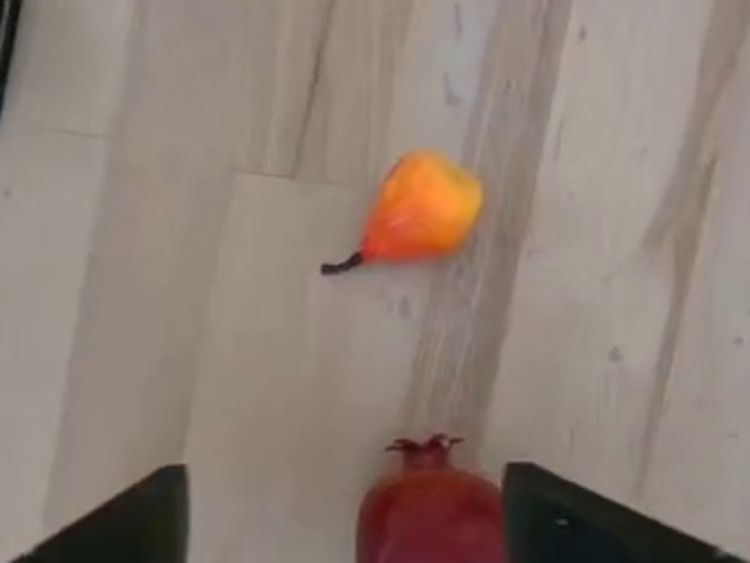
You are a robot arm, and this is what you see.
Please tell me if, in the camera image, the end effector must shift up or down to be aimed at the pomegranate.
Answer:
Down
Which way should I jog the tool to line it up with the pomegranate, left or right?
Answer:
Right
